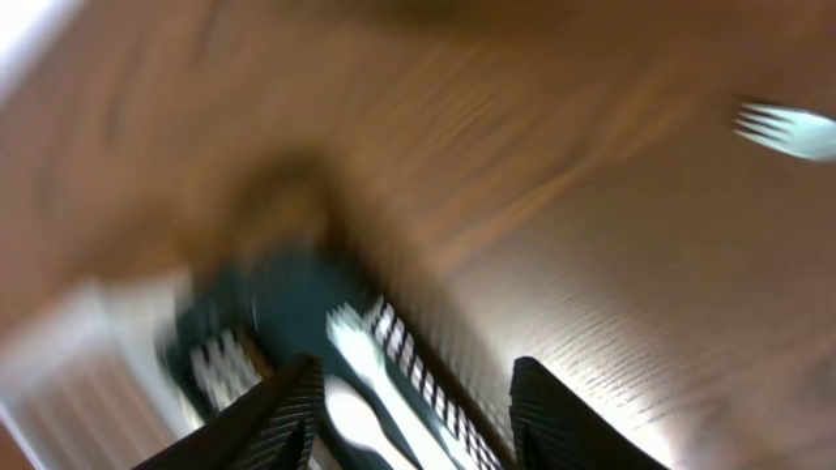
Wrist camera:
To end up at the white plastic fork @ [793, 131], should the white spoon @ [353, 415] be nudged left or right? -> right
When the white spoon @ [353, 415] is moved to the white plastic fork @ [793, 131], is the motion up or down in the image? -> up
